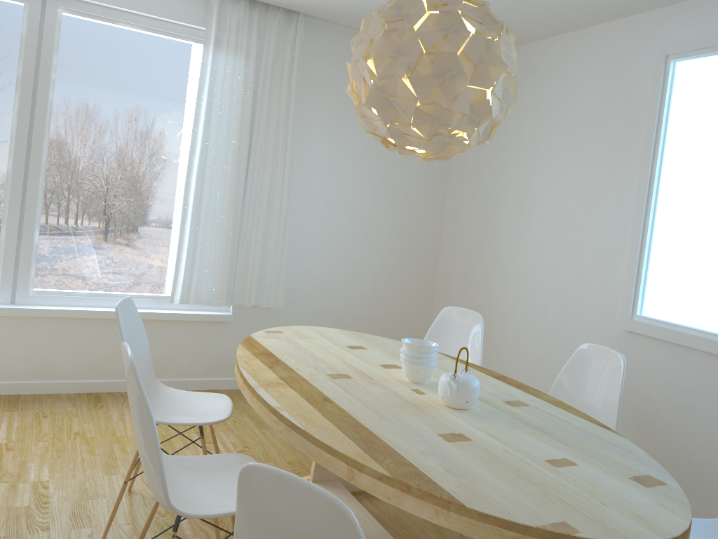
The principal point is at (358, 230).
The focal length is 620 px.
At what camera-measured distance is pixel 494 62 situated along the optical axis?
81.1 inches

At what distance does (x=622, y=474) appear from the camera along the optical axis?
69.0 inches

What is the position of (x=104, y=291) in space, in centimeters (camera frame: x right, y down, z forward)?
(-168, 40, 410)

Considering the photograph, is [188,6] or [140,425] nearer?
[140,425]

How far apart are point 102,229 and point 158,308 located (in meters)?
0.64

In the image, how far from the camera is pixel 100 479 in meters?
2.87

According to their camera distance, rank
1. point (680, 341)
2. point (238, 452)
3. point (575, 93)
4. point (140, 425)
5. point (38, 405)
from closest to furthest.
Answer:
point (140, 425) < point (680, 341) < point (238, 452) < point (38, 405) < point (575, 93)

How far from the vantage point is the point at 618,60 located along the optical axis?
370 cm

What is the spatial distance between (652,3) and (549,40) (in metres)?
0.88

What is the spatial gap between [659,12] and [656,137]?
723 millimetres

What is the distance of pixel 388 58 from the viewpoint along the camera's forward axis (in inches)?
81.7

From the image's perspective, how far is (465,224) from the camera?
4886 mm

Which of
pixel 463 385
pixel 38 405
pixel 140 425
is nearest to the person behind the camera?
pixel 140 425

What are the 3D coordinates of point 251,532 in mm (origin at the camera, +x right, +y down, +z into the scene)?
(-205, 573, 1179)

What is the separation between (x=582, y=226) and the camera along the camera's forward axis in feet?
12.6

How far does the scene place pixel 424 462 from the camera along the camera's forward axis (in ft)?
5.46

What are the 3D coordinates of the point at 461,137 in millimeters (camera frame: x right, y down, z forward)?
(350, -317, 2130)

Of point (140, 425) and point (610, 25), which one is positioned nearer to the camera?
point (140, 425)

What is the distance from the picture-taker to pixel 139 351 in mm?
2675

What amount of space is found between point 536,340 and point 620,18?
206cm

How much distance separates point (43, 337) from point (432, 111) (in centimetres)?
304

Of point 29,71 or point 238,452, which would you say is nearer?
point 238,452

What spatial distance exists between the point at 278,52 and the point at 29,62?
5.12 ft
